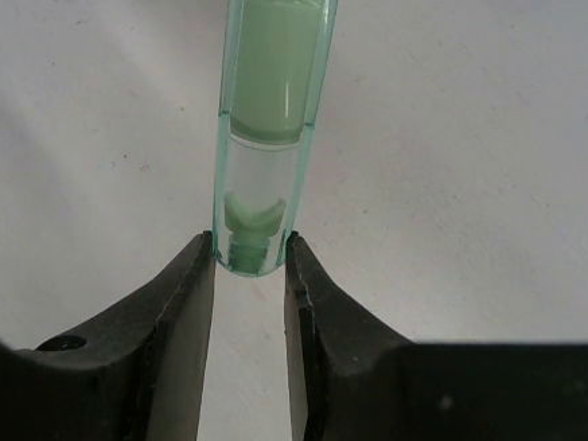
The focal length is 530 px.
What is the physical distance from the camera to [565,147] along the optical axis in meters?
0.35

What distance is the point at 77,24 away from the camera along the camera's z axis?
13.09 inches

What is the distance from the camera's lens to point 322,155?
1.096 feet

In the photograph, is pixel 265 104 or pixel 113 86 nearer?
pixel 265 104

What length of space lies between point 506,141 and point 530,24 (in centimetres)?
9.2

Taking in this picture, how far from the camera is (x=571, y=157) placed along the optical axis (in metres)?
0.35

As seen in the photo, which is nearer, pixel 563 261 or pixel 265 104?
pixel 265 104

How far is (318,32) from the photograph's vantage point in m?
0.13

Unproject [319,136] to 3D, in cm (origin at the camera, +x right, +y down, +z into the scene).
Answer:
(1.6, -5.4, 33.6)

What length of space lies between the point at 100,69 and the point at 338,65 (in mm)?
155

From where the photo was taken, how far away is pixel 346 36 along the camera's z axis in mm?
352

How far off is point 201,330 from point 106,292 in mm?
202

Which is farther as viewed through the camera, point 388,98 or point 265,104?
point 388,98

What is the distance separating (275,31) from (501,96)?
0.28 meters

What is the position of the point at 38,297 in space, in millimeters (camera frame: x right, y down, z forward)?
(-147, 44, 299)

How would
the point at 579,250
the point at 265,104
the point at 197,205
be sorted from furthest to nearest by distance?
1. the point at 579,250
2. the point at 197,205
3. the point at 265,104

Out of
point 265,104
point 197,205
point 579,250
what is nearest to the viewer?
point 265,104

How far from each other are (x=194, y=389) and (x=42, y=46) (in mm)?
297

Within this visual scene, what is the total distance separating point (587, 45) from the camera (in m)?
0.37

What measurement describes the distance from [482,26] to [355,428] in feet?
1.21

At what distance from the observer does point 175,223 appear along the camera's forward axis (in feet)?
1.03

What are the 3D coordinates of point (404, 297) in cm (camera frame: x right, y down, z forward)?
(6.6, 4.6, 32.3)

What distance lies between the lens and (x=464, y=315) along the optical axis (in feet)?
1.07
